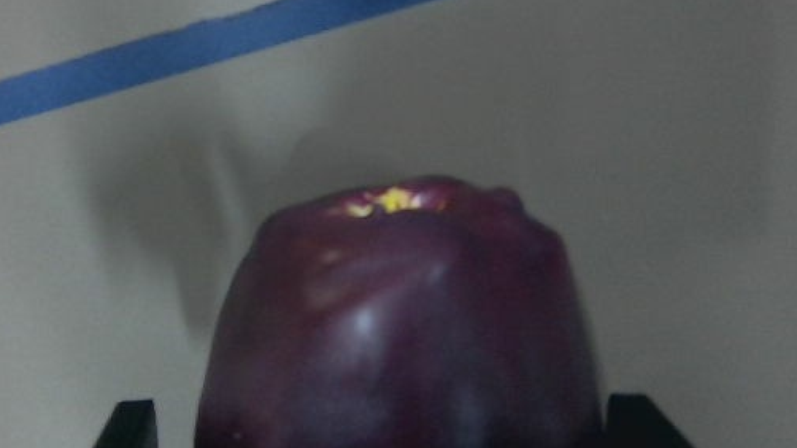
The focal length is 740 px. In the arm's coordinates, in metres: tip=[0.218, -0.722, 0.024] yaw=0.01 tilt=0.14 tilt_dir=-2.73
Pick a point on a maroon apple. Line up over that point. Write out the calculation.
Maroon apple: at (402, 367)
Where the gripper would land: (377, 413)
Offset right in the picture ≈ 0.006 m
Offset up in the picture ≈ 0.022 m
Picture right, in the arm's axes = (cos(yaw), sin(yaw)) = (cos(0.01), sin(0.01)) = (1.000, 0.010)
Picture up, in the arm's axes = (-sin(yaw), cos(yaw)) = (-0.010, 1.000)
Move = offset right × picture right + offset up × picture up = 0.006 × (1.000, 0.010) + 0.022 × (-0.010, 1.000) = (0.006, 0.022) m
New position = tip + move = (0.218, -0.722) + (0.006, 0.022) = (0.224, -0.700) m
Distance to move = √(0.006² + 0.022²) = 0.023 m
Lined up before moving (within 0.02 m)? 0.023 ≥ 0.02, so no
